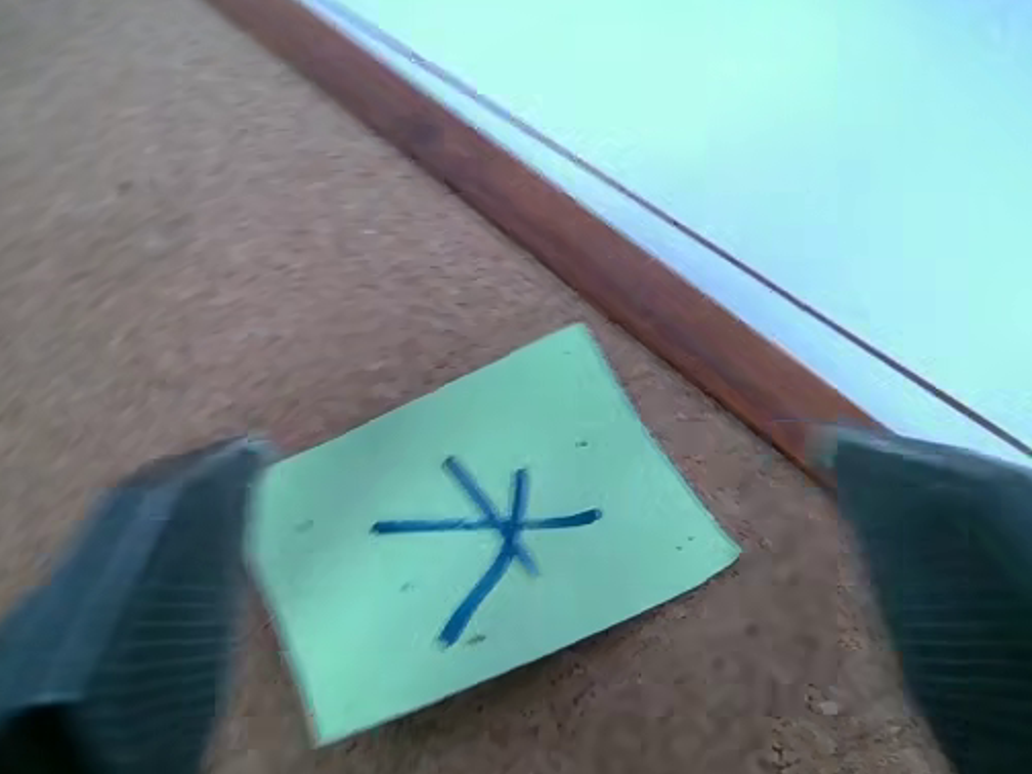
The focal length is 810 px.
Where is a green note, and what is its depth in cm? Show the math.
Position in the image: (506, 514)
Edge pixels: (278, 623), (654, 446)
Span in the image = √((654 − 278)² + (623 − 446)²) = 416 px
Actual span ≈ 7.0 cm
Distance = focal length × actual span ÷ span in the image = 810 × 7.0 ÷ 416 = 13.6 cm
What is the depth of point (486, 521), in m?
0.13
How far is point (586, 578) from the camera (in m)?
0.13
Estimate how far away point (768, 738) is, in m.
0.12
